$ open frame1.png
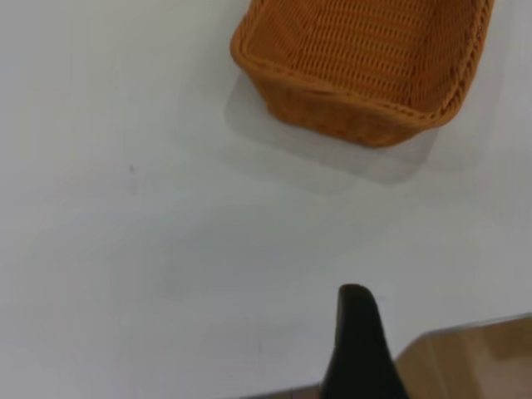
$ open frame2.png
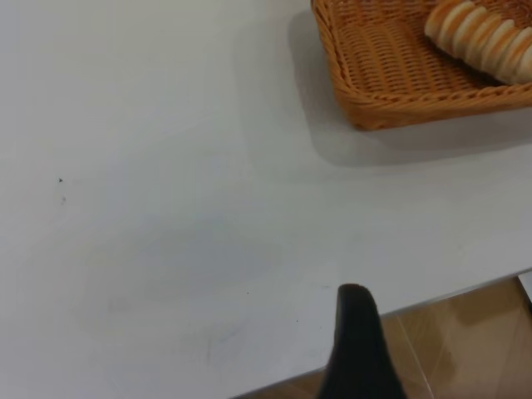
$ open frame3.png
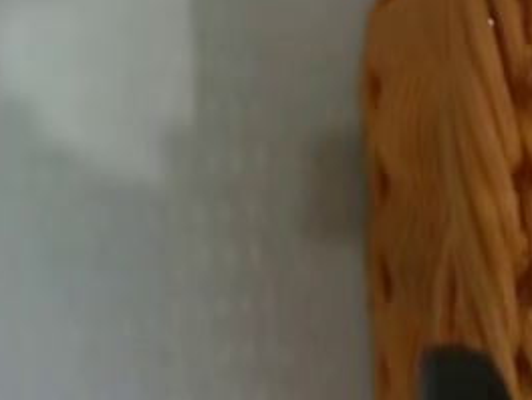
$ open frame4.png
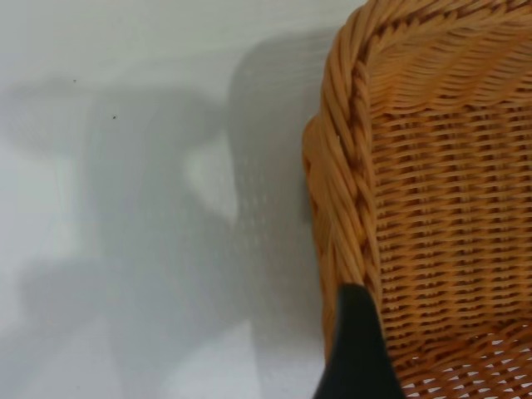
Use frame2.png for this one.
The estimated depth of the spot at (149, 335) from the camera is 41.3 cm.
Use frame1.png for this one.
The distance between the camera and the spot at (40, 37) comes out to 56.6 cm.
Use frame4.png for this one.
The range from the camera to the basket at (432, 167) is 26.3 cm.
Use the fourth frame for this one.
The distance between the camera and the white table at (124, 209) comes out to 23.5 cm.
